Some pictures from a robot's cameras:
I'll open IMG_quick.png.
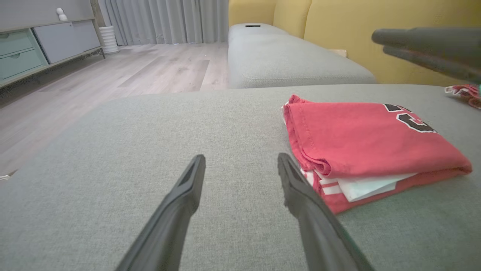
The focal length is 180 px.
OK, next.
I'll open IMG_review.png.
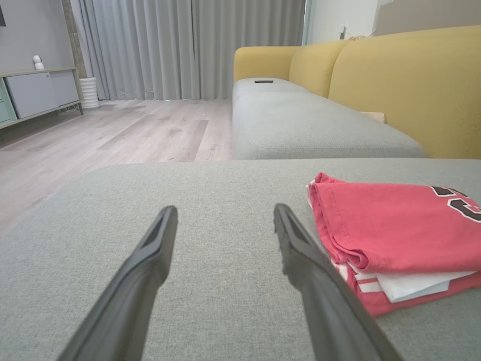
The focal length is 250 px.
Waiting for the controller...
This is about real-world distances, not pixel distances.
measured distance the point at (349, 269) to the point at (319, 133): 2.0 ft.
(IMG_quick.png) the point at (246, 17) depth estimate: 8.1 ft.
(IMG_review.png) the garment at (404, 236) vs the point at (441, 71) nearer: The garment at (404, 236).
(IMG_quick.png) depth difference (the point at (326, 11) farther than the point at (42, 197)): 3.1 ft.
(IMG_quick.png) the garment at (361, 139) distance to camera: 0.7 ft.
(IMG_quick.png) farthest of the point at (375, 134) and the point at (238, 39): The point at (238, 39).
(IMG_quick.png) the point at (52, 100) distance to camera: 4.5 ft.
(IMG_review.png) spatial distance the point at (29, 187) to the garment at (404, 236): 5.0 ft.
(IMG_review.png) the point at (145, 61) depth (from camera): 11.5 ft.
